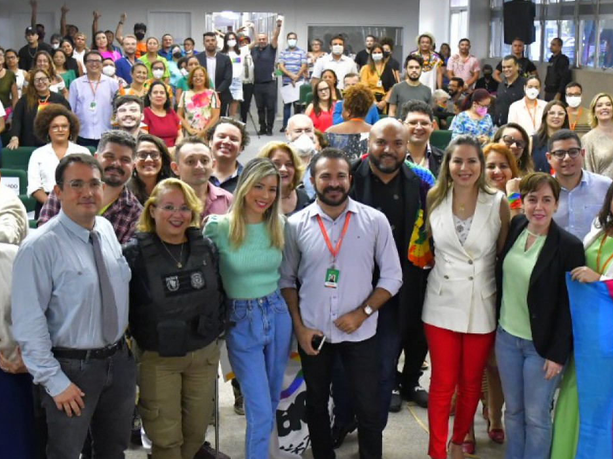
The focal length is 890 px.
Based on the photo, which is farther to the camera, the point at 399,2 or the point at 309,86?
the point at 399,2

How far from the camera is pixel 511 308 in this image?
407 centimetres

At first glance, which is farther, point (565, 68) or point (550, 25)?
point (550, 25)

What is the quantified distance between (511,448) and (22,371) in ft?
7.65

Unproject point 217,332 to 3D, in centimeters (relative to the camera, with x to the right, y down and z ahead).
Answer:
(-39, 46, 392)

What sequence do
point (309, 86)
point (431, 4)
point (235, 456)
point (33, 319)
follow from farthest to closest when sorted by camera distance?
point (431, 4), point (309, 86), point (235, 456), point (33, 319)

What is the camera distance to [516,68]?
513 inches

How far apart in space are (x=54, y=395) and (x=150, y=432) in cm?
69

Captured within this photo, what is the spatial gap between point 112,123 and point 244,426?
265 cm

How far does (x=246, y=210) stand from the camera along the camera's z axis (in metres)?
4.00

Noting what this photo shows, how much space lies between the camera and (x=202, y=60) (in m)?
15.0

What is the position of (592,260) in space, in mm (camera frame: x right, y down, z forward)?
(1313, 145, 4071)

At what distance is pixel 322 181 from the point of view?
4072 mm

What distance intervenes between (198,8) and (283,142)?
1905cm

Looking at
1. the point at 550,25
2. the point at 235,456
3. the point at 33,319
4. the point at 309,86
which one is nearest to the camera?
the point at 33,319

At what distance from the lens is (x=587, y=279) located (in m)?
3.84

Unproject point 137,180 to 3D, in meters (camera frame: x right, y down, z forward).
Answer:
(-0.95, -0.27, 5.02)

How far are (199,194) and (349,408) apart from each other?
55.2 inches

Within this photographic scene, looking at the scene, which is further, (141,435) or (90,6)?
(90,6)

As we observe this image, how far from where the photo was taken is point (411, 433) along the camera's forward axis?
204 inches

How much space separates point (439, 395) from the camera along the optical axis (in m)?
4.31

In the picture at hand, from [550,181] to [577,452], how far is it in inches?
47.9

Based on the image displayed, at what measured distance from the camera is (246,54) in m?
16.6
